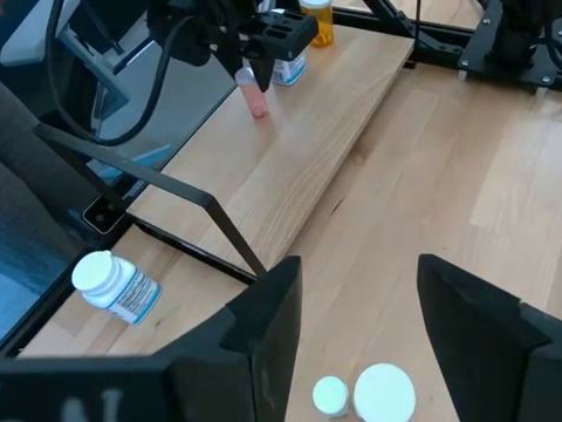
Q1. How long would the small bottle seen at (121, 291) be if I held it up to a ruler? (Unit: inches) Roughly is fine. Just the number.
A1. 3

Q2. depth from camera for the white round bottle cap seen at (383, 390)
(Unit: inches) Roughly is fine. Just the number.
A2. 11

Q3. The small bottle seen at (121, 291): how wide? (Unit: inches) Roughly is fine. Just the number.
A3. 2

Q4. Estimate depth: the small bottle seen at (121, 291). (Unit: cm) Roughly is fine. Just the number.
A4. 37

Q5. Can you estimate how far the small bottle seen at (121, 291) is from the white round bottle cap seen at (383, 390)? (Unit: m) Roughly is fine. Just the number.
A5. 0.26

